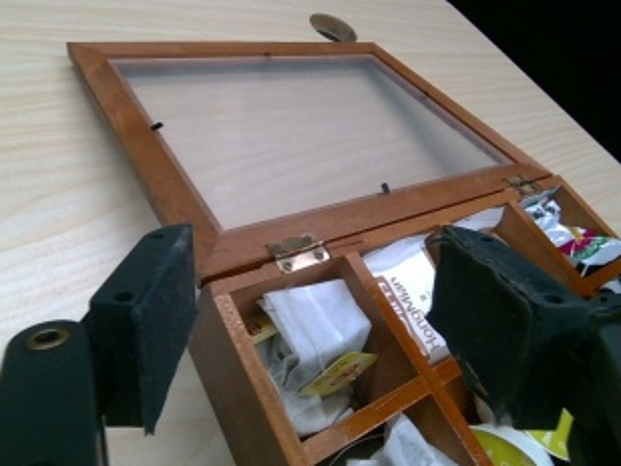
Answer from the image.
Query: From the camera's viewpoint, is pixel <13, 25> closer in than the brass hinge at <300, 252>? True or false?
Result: False.
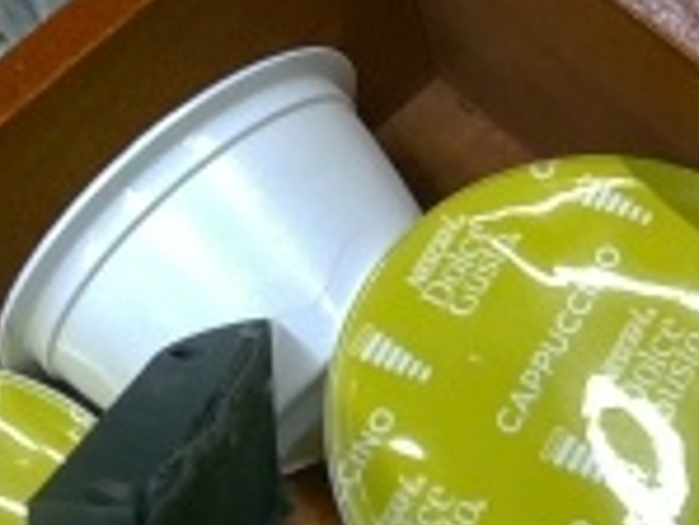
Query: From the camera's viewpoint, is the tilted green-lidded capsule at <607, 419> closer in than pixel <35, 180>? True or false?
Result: True.
